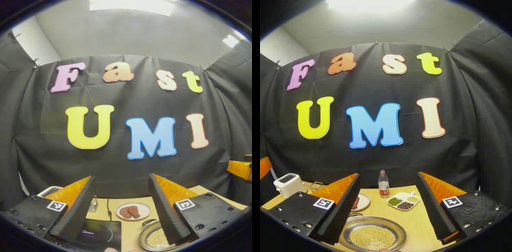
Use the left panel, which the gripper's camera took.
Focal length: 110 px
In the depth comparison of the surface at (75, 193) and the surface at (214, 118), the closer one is the surface at (75, 193).
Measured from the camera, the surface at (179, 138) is 76.7 cm away.
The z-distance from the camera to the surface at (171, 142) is 76.2 cm.
